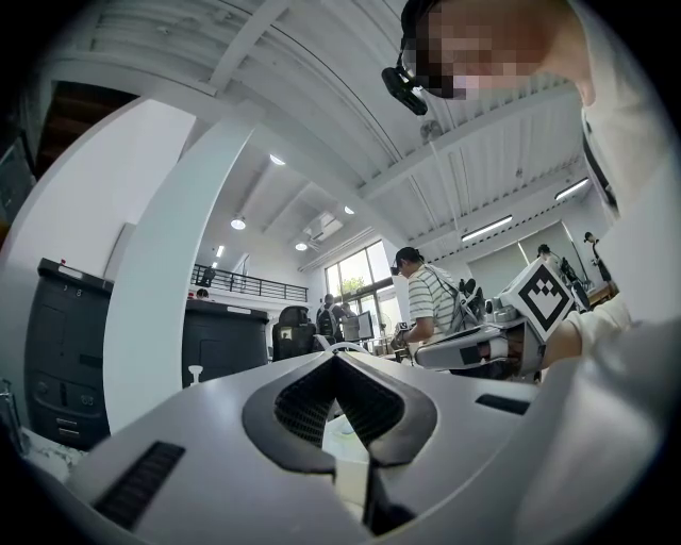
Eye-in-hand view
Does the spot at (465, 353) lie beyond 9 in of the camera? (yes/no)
no
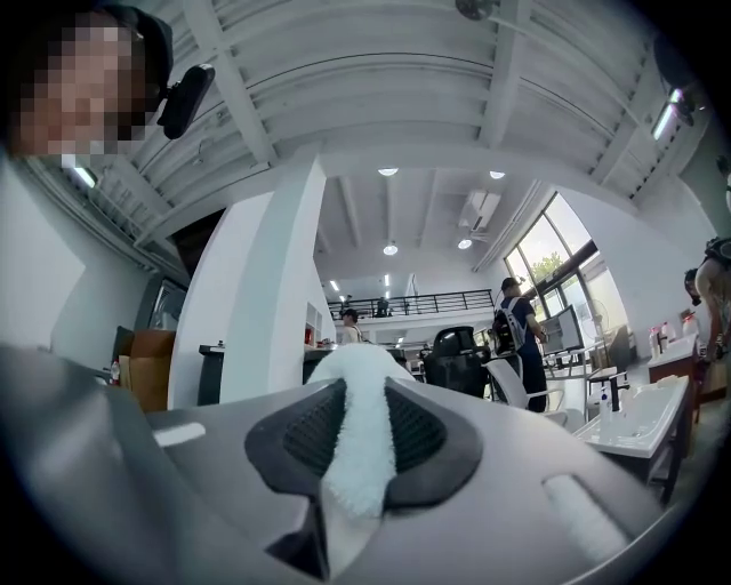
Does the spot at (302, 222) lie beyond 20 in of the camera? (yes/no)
yes
